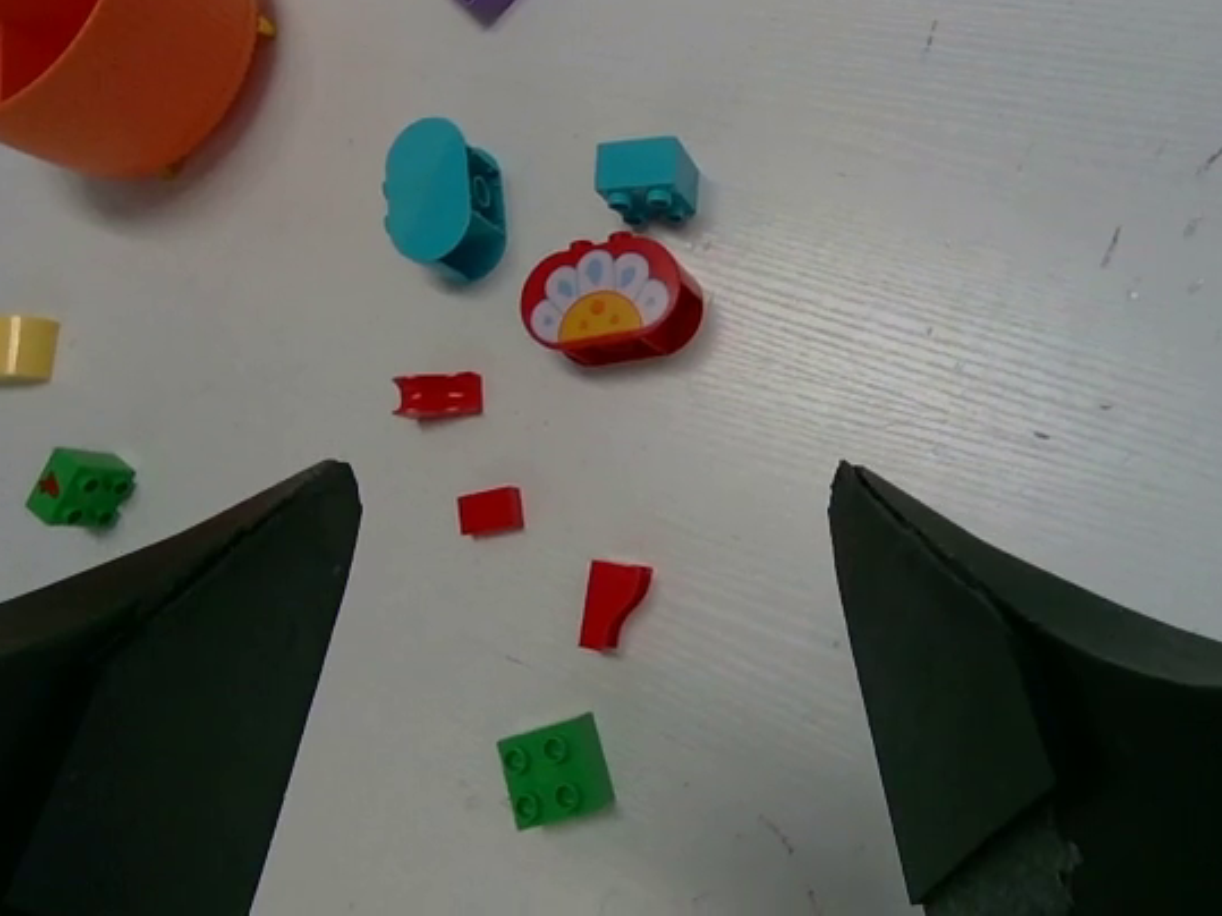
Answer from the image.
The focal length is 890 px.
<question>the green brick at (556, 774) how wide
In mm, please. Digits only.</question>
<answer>35</answer>
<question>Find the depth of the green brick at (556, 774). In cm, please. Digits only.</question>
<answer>31.3</answer>
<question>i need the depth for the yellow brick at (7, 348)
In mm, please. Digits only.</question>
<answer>454</answer>
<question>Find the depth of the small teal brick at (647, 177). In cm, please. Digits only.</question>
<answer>32.9</answer>
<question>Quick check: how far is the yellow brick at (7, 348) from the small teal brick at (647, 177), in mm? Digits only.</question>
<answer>356</answer>
